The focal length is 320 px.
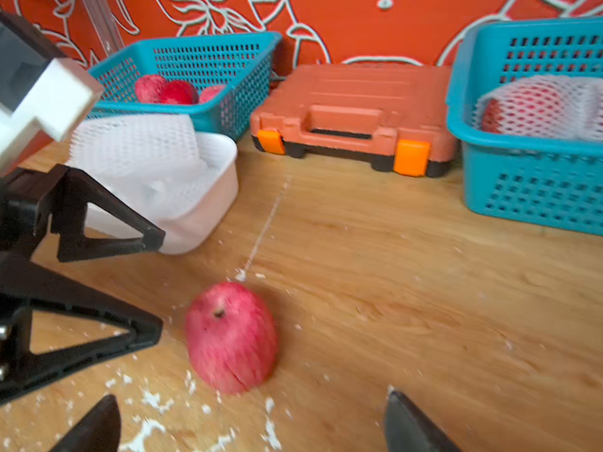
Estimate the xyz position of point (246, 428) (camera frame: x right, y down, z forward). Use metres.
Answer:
(-0.044, 0.143, 0.240)

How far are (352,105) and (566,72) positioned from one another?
0.26 m

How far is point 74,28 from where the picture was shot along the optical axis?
64.9 centimetres

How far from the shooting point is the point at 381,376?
0.27 meters

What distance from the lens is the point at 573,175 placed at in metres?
0.30

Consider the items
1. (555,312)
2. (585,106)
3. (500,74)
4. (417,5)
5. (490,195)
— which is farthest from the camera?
(417,5)

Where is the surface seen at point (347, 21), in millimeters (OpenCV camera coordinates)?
(69, -313, 546)

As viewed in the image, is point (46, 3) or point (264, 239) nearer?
point (264, 239)

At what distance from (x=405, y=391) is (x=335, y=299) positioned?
90mm

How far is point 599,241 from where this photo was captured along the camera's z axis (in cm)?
33.9

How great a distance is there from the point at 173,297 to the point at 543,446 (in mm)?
310

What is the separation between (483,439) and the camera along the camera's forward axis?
0.23m

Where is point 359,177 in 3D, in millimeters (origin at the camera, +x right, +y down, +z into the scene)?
(72, -59, 439)

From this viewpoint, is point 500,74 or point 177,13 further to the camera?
point 177,13

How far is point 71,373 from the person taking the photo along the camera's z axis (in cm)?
14.2

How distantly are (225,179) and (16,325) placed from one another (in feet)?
0.89

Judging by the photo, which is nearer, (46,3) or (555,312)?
(555,312)

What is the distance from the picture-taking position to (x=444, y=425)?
0.788 feet

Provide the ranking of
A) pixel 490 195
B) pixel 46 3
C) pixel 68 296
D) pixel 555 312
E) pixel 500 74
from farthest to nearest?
pixel 46 3
pixel 500 74
pixel 490 195
pixel 555 312
pixel 68 296

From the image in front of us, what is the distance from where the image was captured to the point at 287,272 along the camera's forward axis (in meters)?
0.34

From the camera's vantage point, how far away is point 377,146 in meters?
0.41

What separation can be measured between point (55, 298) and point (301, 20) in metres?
0.57

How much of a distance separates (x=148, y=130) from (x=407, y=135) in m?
0.31
